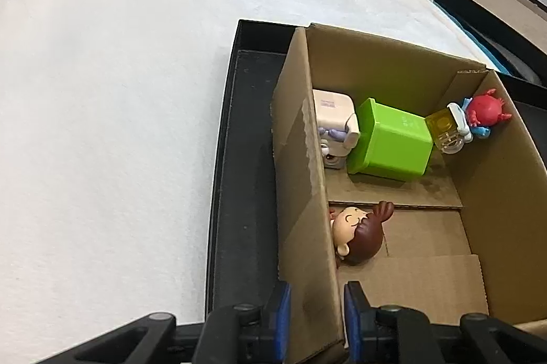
Ignore everything else; how wide is the green cube at x=394, y=147 in inches?
2.1
Along the viewing direction, how far away is the cardboard box at x=478, y=235 in inches?
11.2
From where this photo was taken, how far away is the brown-haired doll at x=356, y=229 in inches?
9.2
